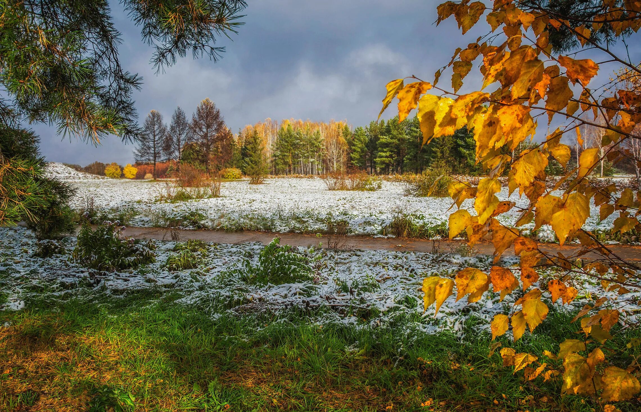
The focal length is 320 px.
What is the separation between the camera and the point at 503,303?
255 centimetres

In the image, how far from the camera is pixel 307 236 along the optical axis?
6336 millimetres

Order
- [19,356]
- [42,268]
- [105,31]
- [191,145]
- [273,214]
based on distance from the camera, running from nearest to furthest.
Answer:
1. [19,356]
2. [105,31]
3. [42,268]
4. [273,214]
5. [191,145]

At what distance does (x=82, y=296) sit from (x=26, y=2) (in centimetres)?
232

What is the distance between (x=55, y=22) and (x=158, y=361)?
8.10ft

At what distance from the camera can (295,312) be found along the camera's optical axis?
2.67 metres

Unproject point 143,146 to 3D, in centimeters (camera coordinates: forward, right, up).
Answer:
(337, -187, 63)

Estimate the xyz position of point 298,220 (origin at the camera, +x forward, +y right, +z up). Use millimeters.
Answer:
(7410, -519, -339)

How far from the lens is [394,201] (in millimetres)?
10320

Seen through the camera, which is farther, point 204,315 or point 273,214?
point 273,214

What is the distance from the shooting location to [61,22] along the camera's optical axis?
2.29 meters

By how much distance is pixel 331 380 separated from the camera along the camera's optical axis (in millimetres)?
1922

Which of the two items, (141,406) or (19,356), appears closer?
(141,406)

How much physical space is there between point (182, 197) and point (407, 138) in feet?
82.3

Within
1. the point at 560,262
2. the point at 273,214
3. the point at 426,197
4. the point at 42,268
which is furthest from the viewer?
the point at 426,197

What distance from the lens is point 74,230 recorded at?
428 centimetres

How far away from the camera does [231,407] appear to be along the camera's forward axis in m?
1.73

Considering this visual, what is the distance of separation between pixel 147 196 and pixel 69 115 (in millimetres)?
12270

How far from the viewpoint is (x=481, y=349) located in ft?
6.73

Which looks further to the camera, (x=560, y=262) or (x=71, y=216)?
(x=71, y=216)

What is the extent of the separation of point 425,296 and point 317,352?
1513 millimetres

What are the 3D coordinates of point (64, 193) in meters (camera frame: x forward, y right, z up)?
(3.92, -3.14, 0.16)

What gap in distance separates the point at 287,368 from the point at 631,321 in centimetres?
242
